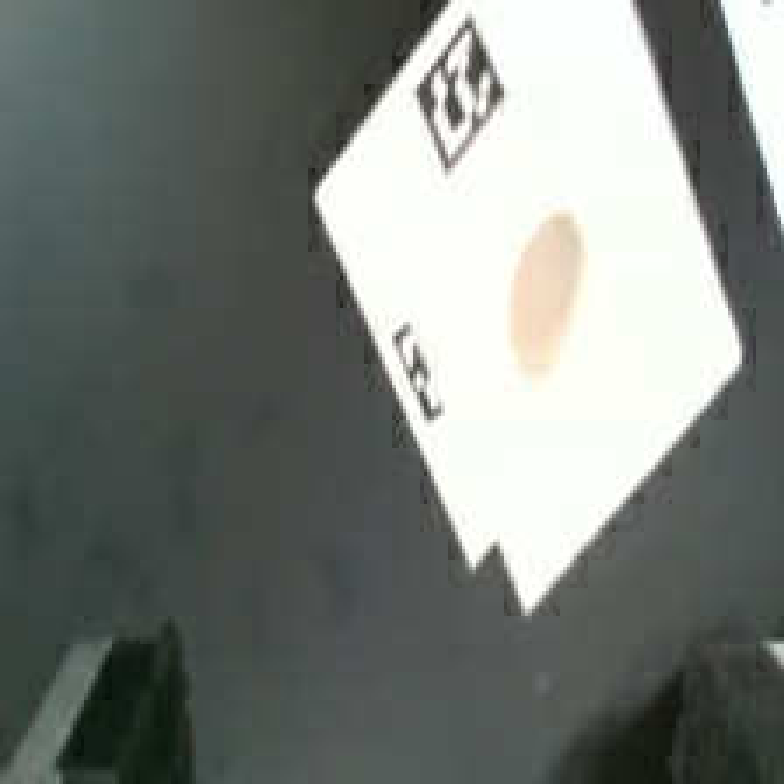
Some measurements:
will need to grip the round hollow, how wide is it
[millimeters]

Best guess: 21 millimetres.

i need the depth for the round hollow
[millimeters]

The camera is 186 millimetres from the round hollow.

